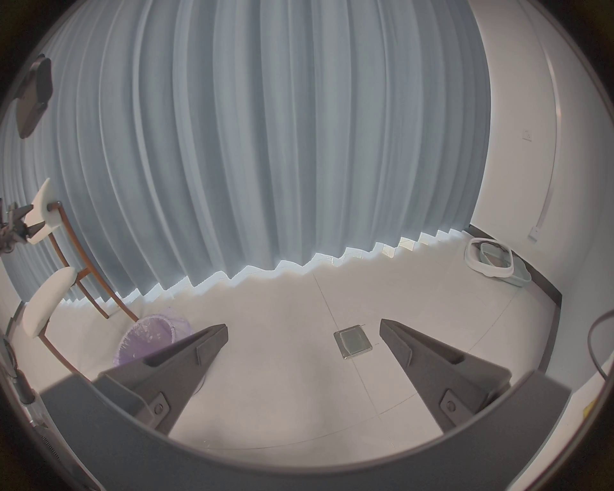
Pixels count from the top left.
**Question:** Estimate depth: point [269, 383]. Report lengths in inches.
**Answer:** Maybe 17.4 in.

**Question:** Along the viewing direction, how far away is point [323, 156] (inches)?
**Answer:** Somewhere near 25.6 in.

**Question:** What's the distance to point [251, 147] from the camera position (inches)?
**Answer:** Point [251, 147] sits about 21.8 in away.

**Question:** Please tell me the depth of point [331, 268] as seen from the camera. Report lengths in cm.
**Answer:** Depth: 91.0 cm.

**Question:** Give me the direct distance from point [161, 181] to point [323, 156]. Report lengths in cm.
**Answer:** ~69.0 cm

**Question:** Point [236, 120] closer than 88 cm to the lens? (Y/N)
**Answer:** Y.

